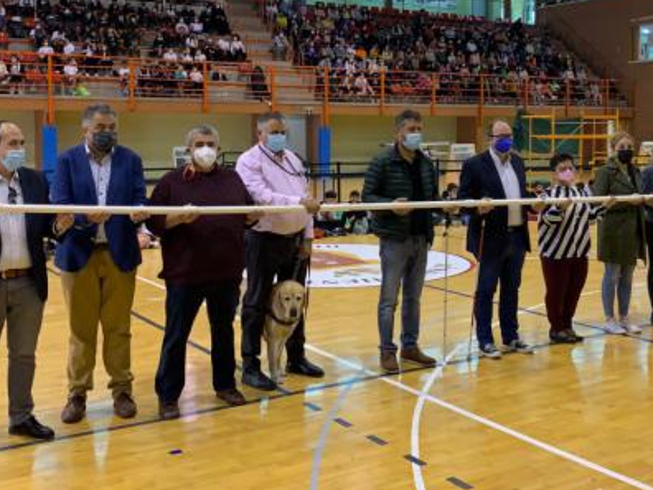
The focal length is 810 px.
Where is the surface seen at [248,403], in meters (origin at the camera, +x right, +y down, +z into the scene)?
(-0.50, 1.02, 5.39)

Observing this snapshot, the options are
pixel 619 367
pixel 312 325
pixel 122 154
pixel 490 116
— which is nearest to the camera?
pixel 122 154

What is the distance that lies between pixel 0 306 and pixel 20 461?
2.72ft

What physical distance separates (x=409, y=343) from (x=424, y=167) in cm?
137

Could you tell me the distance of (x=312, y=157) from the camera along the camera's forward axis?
24903mm

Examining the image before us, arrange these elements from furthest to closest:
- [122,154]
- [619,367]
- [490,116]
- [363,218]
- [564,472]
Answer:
[490,116] → [363,218] → [619,367] → [122,154] → [564,472]

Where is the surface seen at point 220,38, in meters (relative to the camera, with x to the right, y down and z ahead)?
(-3.27, -6.35, 24.74)

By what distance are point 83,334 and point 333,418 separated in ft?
5.27

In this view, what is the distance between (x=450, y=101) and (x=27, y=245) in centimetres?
2184

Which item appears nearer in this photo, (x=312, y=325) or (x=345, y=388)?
(x=345, y=388)

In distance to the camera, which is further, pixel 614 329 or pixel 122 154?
pixel 614 329

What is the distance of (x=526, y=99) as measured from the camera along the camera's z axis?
2645cm

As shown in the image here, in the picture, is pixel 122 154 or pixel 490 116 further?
pixel 490 116

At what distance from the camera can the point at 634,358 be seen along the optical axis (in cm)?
629

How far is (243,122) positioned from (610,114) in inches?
526

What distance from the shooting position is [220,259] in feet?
16.6

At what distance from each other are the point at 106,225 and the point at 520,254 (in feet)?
10.2

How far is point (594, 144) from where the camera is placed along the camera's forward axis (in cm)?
2503

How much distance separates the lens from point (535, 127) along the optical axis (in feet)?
78.6

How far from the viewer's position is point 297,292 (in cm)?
551

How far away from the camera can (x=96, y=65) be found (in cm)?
2199

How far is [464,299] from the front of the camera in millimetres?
8671

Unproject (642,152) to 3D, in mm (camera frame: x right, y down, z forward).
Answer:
(9893, -2883, 24714)
